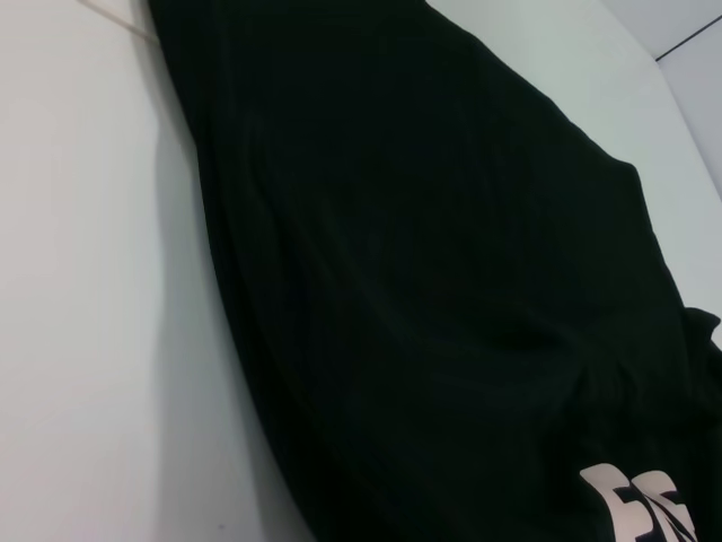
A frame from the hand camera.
How far from the camera would you say the black shirt at (451, 294) is? If it isn't there, say 'none'. 34.2 cm
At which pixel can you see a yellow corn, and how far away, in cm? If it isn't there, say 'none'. none
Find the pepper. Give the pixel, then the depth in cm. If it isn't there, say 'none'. none
